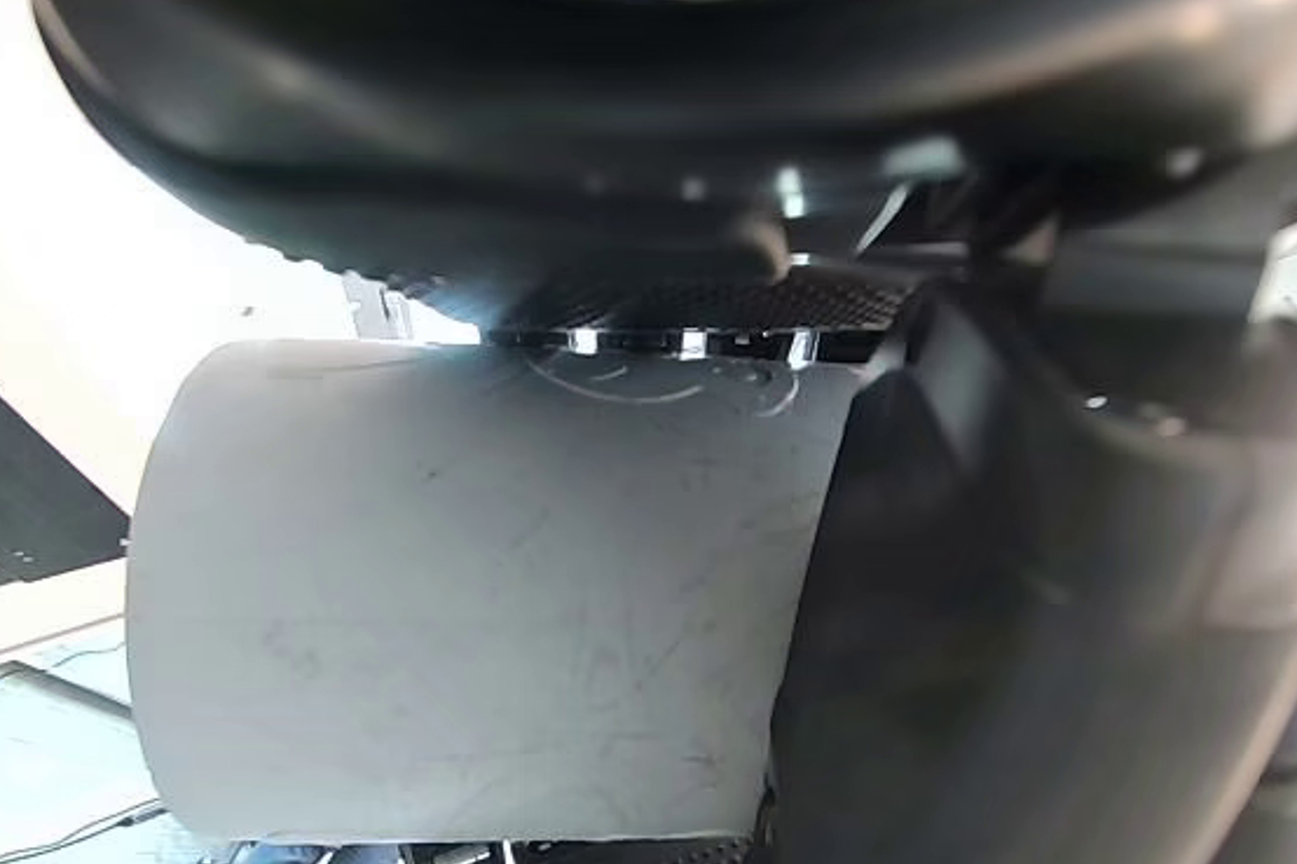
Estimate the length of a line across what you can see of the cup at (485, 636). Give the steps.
Actual size: about 6.1 cm
Edge pixels: (477, 840), (498, 347)
Size in the image = sqrt((498 - 477)^2 + (840 - 347)^2) = 493 px
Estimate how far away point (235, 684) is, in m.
0.075
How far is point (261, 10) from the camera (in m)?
0.040
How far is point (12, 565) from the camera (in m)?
0.442
